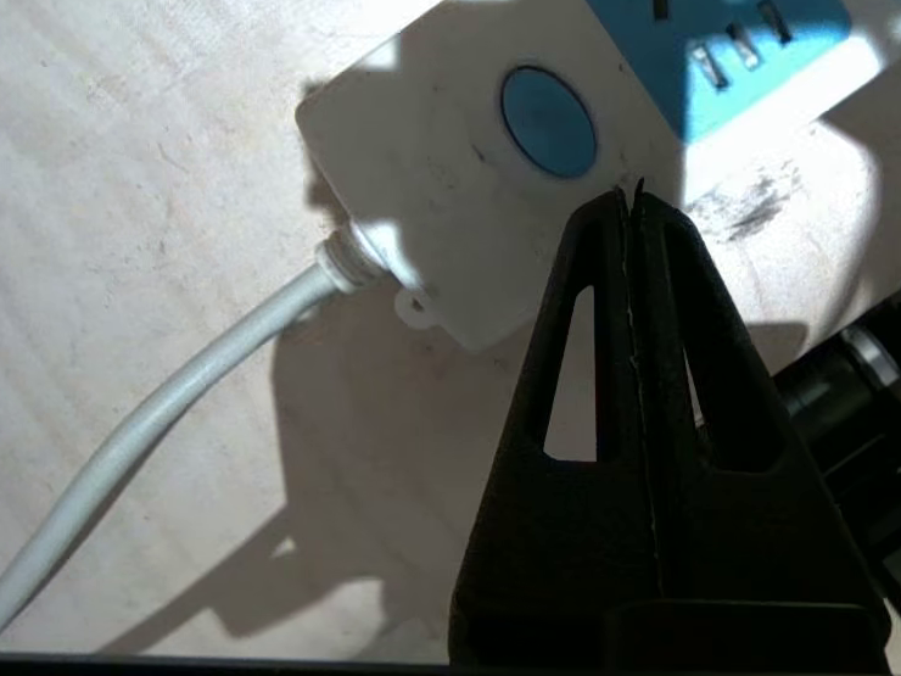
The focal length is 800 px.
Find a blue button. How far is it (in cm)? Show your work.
Position in the image: (542, 111)
Edges: (513, 69), (582, 173)
Apparent size = sqrt((582 - 513)^2 + (173 - 69)^2) = 125 px
Physical size: about 2.4 cm
Distance from the camera = focal length * physical size / apparent size = 800 * 2.4 / 125 = 15.4 cm
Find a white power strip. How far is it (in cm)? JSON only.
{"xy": [455, 205], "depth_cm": 15.5}
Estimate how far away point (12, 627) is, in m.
0.176
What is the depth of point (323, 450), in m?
0.179
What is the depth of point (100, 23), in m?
0.168
